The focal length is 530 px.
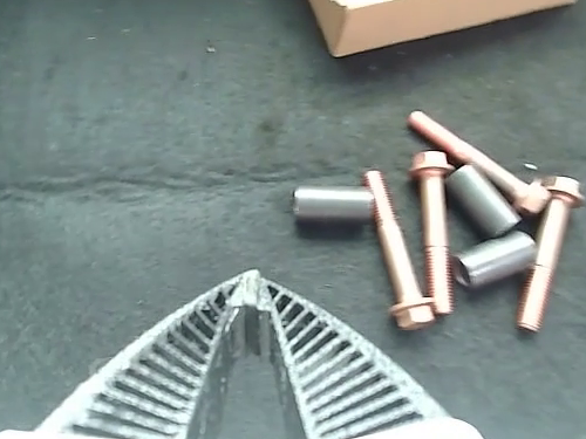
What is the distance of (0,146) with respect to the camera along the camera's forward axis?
24.4 cm

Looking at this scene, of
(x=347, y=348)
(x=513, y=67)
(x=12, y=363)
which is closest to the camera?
(x=347, y=348)

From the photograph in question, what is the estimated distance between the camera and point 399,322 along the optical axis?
0.779 feet

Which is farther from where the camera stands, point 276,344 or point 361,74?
point 361,74

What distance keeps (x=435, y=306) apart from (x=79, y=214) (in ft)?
0.535

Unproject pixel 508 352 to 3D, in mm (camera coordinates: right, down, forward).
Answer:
(96, 59, 239)

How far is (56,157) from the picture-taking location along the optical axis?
24.5 centimetres

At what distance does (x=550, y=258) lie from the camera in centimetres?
24.9

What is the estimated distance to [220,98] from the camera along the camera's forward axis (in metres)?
0.263

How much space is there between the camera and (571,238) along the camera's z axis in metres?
0.260

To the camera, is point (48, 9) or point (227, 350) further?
point (48, 9)

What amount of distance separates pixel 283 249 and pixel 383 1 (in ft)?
0.401

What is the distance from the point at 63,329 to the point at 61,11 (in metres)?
0.159

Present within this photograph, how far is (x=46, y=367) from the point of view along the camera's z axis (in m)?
0.218

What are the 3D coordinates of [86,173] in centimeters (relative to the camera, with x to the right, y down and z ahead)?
(-9.4, -2.1, 24.4)

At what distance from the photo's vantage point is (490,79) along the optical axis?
0.285 meters

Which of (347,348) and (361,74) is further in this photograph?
(361,74)

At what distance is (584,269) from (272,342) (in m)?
0.199

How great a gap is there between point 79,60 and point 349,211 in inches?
5.97

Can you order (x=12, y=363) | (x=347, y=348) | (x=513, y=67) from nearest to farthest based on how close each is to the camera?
(x=347, y=348) → (x=12, y=363) → (x=513, y=67)

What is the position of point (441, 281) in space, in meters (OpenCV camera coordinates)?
(0.067, 0.028, 0.241)

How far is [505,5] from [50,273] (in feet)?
0.845

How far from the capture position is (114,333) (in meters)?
0.224
